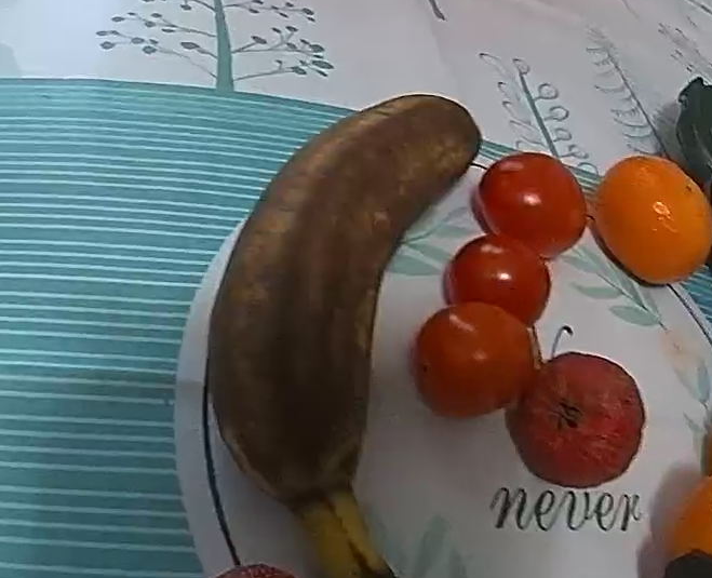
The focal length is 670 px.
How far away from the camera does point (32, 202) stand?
0.164m

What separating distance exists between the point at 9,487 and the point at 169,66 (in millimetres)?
151

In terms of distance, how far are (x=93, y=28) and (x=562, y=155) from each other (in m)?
0.181

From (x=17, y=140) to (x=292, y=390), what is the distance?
0.391ft

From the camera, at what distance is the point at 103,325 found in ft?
0.489

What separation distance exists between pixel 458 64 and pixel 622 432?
0.177 m

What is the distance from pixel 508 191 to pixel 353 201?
0.062 metres

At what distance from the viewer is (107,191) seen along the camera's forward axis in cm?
17.3

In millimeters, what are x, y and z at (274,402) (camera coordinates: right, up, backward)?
(-15, -21, -123)

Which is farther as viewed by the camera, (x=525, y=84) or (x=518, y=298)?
(x=525, y=84)

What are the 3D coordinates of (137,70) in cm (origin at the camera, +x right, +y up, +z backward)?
(-6.9, 7.7, -20.8)

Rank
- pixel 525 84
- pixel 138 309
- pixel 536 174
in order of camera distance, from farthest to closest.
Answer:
1. pixel 525 84
2. pixel 536 174
3. pixel 138 309

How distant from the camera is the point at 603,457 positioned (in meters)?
0.148

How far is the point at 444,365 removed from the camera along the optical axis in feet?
0.497

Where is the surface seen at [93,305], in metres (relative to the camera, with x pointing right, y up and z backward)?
(-0.062, -0.002, -0.151)

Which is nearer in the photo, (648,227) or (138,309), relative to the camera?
(138,309)

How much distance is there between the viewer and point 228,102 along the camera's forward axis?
0.210 metres

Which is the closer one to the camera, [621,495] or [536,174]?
[621,495]

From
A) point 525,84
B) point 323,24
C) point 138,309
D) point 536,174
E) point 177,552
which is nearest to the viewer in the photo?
point 177,552

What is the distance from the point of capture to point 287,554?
0.131m

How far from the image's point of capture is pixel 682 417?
19.8 cm

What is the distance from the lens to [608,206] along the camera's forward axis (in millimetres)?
216

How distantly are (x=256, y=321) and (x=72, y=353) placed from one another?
0.048 meters
